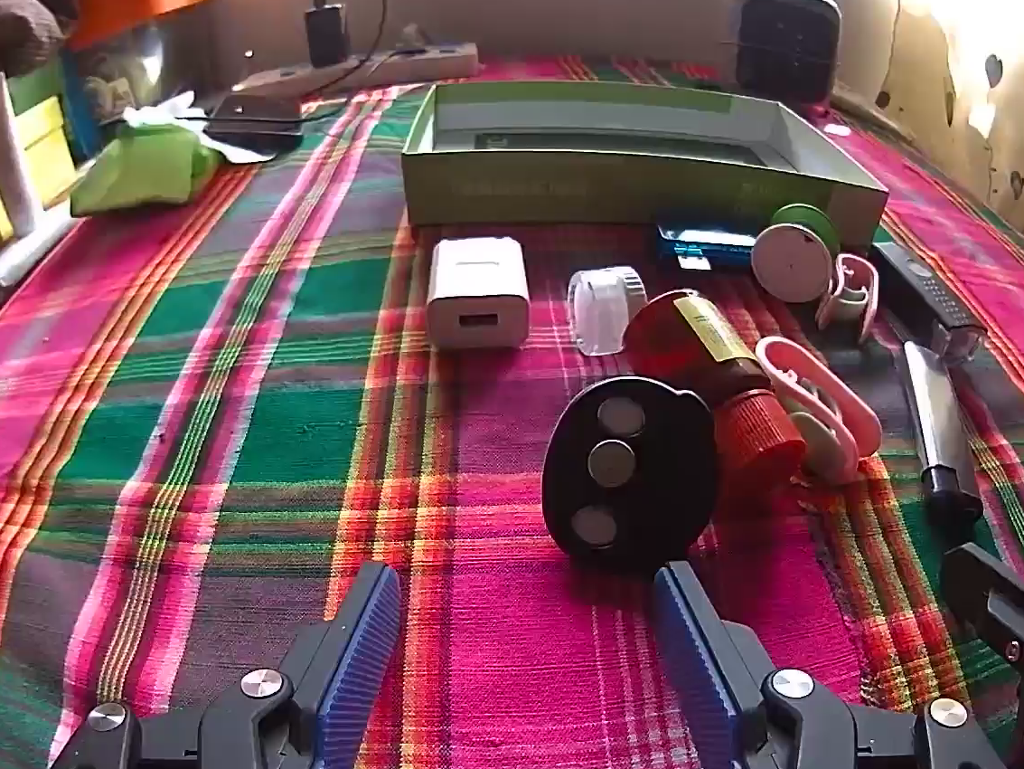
Nearer to camera: the shallow green-rimmed cardboard box at pixel (493, 153), or the white wall charger at pixel (478, 304)? The white wall charger.
Determine whether the white wall charger at pixel (478, 304) is narrower than 6.5 cm. Answer yes or no. Yes.
